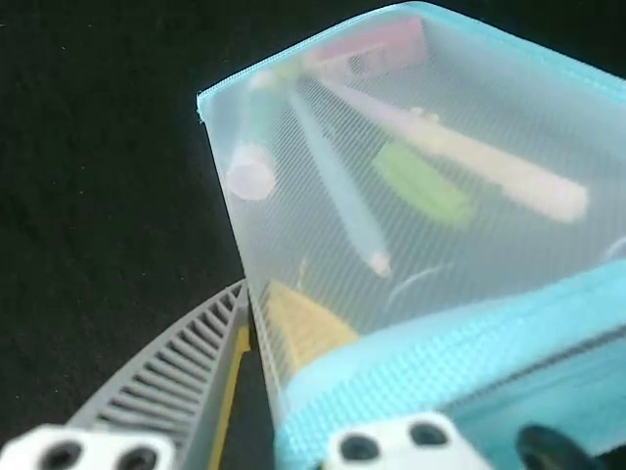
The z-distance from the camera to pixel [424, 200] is 19 centimetres.
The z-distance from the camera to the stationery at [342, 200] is 20 centimetres.
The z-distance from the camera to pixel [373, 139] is 22 centimetres.
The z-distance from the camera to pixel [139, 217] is 29 centimetres.
